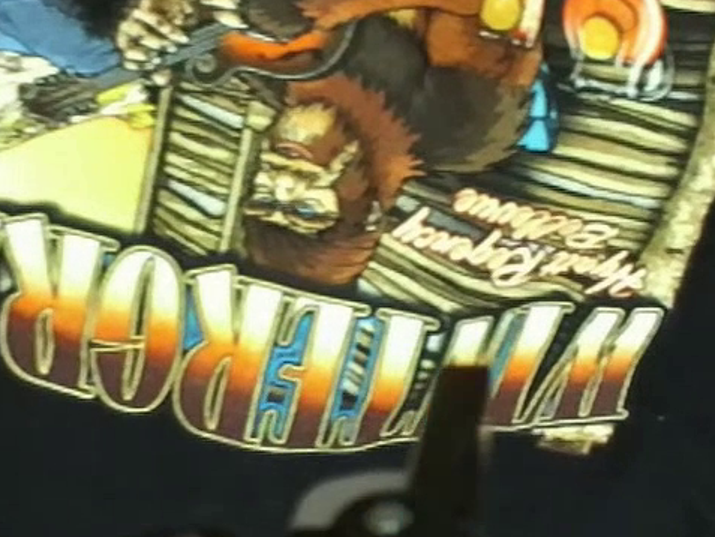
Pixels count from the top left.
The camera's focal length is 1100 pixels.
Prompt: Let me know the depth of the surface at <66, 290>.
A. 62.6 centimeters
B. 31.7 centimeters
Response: B.

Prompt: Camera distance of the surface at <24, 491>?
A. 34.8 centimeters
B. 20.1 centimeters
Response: A.

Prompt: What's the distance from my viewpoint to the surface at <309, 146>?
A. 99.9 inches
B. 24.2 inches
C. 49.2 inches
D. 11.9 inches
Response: D.

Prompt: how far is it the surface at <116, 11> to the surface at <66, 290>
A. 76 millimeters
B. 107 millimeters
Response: A.

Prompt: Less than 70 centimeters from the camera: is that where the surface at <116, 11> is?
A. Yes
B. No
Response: A.

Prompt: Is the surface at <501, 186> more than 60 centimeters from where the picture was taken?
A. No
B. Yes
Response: A.

